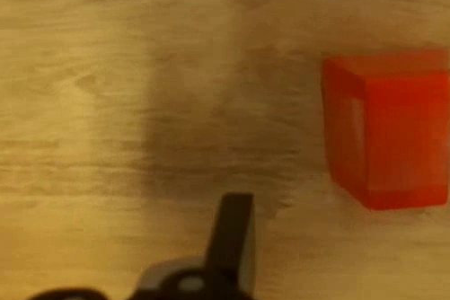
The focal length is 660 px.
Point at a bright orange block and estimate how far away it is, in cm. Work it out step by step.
Position in the image: (387, 92)
Edge pixels: (385, 54), (393, 208)
Size in the image = sqrt((393 - 385)**2 + (208 - 54)**2) = 154 px
Real size ~ 4.5 cm
Depth = focal length * real size / size in the image = 660 * 4.5 / 154 = 19.3 cm
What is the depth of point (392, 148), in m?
0.184
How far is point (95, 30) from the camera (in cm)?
19.7
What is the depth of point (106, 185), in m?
0.212
